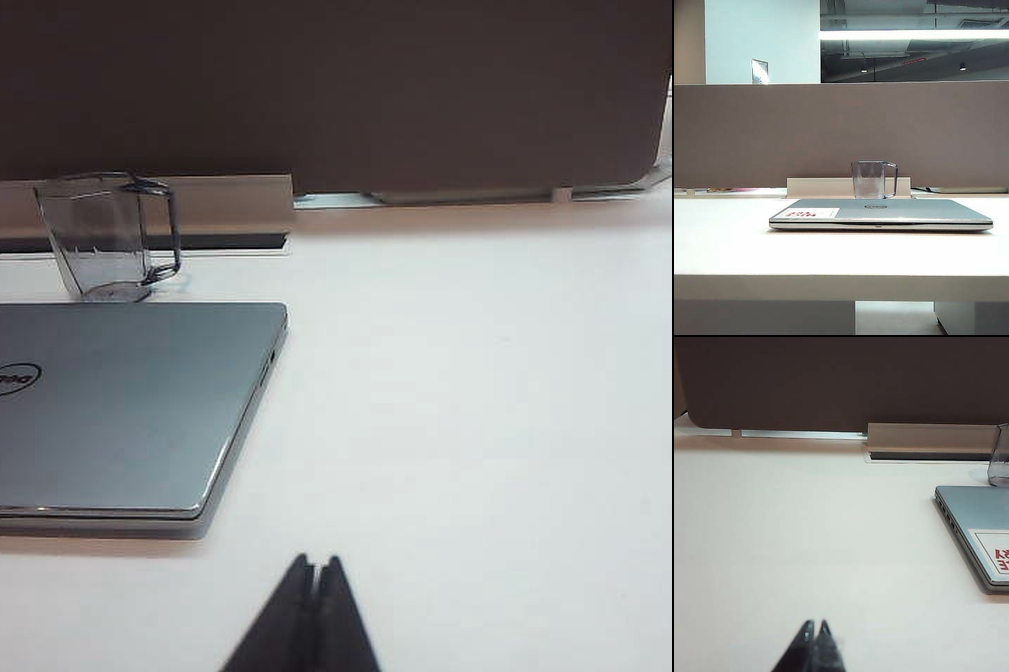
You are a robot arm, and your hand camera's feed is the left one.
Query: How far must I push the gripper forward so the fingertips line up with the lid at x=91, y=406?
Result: Around 9.4 inches forward.
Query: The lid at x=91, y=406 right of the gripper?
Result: nope
